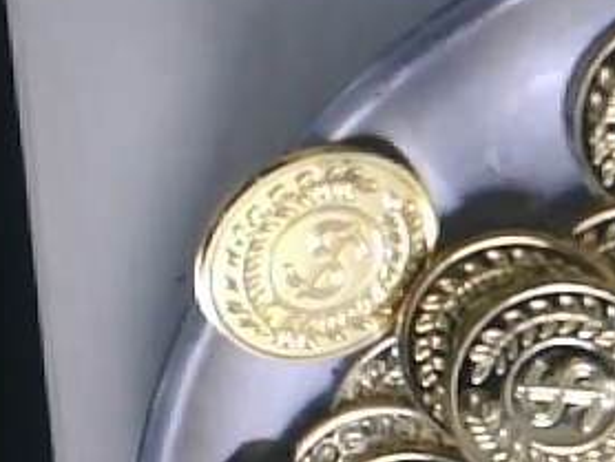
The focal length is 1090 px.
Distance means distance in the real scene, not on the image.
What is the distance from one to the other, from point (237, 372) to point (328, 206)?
29 millimetres

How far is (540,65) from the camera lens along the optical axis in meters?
0.146

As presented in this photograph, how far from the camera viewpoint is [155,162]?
0.164 meters

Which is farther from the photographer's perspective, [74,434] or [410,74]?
[74,434]

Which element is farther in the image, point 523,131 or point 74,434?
point 74,434

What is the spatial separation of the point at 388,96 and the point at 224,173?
1.20 inches

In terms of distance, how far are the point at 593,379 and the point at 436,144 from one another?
40mm

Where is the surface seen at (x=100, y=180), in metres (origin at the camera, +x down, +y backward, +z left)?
(-0.008, -0.166, 0.030)

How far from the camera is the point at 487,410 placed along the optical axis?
0.154 metres

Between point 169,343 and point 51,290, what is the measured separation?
0.019 meters

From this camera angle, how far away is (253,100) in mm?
159

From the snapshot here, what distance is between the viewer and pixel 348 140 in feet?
0.478

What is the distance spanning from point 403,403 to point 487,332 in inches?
0.68

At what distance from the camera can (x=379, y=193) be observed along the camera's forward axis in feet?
0.481

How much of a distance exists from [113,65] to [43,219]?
1.02 inches

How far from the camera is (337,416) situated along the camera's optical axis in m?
0.160

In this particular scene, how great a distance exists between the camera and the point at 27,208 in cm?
17.0

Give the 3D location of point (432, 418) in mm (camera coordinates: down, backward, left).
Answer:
(27, -157, -18)

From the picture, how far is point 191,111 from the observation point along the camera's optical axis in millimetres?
161

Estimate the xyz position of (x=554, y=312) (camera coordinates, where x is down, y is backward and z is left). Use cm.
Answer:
(1.2, -14.9, -3.4)
